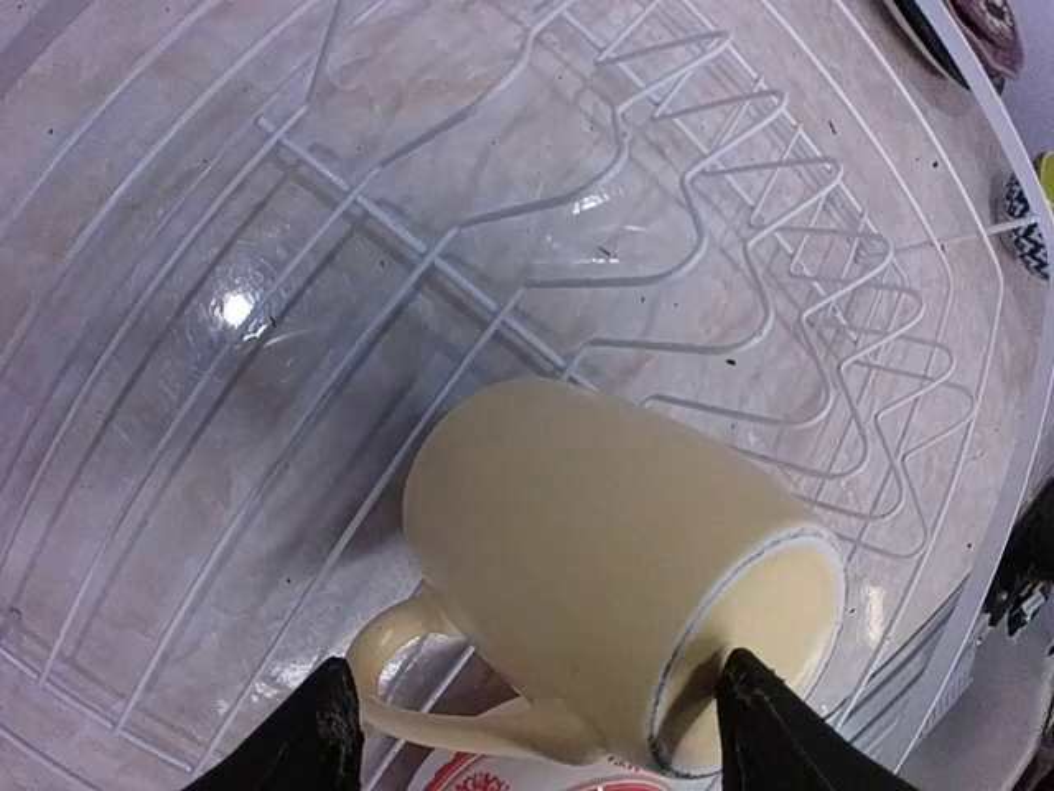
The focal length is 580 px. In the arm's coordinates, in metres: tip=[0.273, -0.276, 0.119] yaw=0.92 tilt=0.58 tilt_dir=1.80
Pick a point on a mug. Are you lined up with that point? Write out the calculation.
Mug: at (601, 547)
Spot straight below the gripper: (511, 657)
Gap right in the picture ≈ 0.015 m
Gap up in the picture ≈ 0.023 m
Picture right, in the arm's axes = (cos(yaw), sin(yaw)) = (cos(0.92), sin(0.92)) = (0.606, 0.796)
Picture up, in the arm's axes = (-sin(yaw), cos(yaw)) = (-0.796, 0.606)
Move = gap right × picture right + gap up × picture up = 0.015 × (0.606, 0.796) + 0.023 × (-0.796, 0.606) = (-0.009, 0.026) m
Goal = tip + move = (0.273, -0.276) + (-0.009, 0.026) = (0.264, -0.250) m
Length of the move = √((-0.009)² + 0.026²) = 0.028 m
Lined up (within 0.02 m)? 0.028 ≥ 0.02, so no
